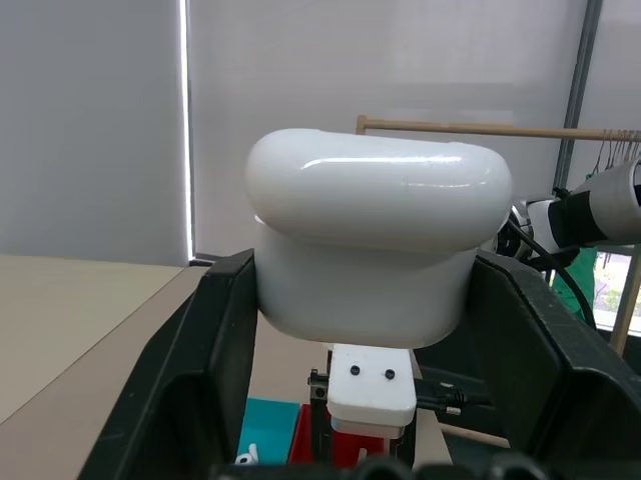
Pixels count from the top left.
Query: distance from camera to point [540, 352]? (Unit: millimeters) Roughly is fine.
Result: 63mm.
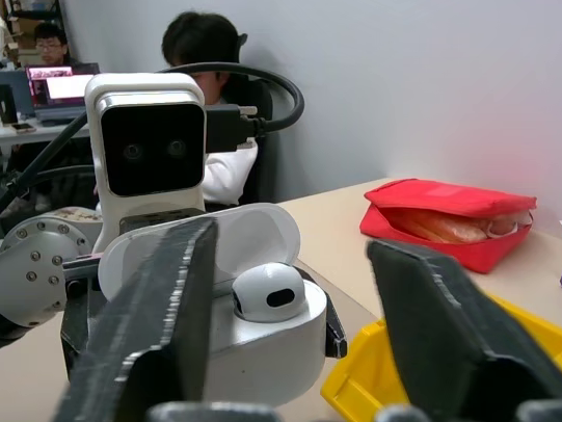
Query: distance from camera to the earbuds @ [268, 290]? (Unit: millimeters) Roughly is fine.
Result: 111mm.
